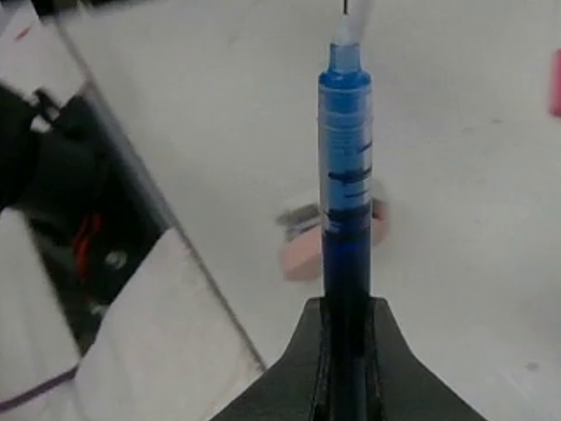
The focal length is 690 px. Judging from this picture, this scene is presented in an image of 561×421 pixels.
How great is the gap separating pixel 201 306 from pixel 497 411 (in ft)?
0.668

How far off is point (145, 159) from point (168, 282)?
11.2cm

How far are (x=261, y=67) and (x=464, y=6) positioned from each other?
0.499ft

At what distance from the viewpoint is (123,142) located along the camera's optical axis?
0.559 m

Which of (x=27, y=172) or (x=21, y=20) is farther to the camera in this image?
(x=21, y=20)

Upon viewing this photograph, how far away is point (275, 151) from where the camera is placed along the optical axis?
0.438 metres

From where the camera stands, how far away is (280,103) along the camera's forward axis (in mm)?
448

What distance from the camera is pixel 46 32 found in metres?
0.689

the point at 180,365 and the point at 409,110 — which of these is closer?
the point at 409,110

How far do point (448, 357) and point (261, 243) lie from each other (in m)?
0.147

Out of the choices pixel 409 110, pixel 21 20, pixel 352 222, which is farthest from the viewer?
pixel 21 20

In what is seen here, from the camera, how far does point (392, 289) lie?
0.351 metres

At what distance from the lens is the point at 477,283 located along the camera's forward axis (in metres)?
0.319

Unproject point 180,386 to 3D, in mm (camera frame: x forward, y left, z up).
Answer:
(428, 60, -108)

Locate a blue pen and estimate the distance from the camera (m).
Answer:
(346, 161), 0.120 m

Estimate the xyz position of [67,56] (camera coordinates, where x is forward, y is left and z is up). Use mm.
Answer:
(651, 192, 140)

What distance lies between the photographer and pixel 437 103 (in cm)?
36.4

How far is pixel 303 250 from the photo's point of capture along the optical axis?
1.210 feet
